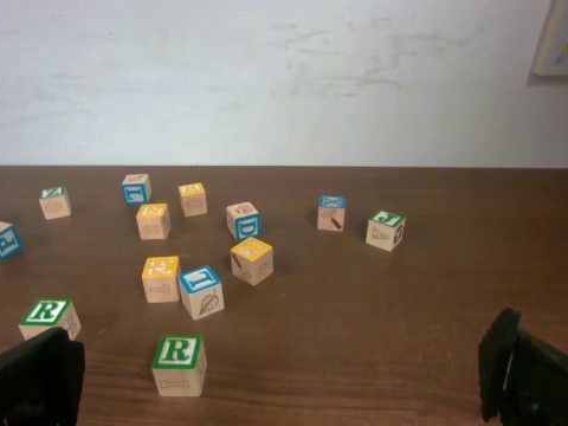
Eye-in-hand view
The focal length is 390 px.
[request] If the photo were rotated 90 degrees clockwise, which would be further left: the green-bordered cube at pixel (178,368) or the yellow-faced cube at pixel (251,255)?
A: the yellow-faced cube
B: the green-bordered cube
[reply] B
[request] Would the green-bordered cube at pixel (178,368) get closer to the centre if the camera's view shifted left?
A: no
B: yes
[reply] B
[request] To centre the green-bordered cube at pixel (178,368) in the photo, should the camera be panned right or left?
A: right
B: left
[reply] B
